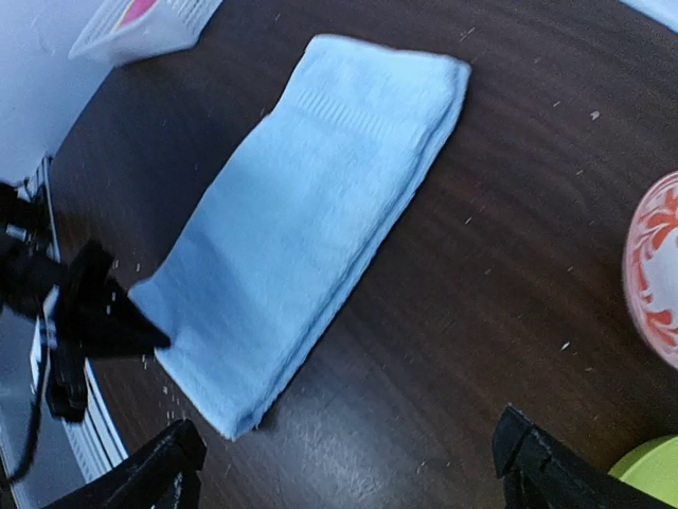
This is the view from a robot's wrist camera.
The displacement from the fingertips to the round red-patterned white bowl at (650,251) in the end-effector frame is 0.159m right, 0.031m up and 0.067m forward.
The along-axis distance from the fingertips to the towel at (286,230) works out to 0.203m.
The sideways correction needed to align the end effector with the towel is 0.048m left.
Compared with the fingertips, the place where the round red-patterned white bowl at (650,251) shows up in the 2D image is higher.
